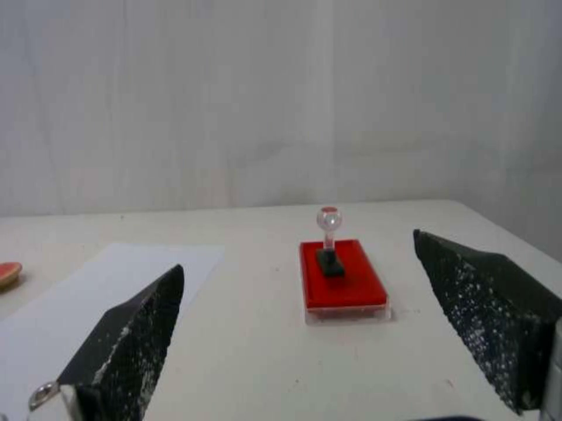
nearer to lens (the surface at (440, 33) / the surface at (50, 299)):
The surface at (50, 299).
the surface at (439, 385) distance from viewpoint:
24.3 centimetres.
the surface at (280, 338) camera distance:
30.1 centimetres.
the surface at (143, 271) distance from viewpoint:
43.3 centimetres.
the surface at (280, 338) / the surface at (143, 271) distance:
25.0 centimetres.
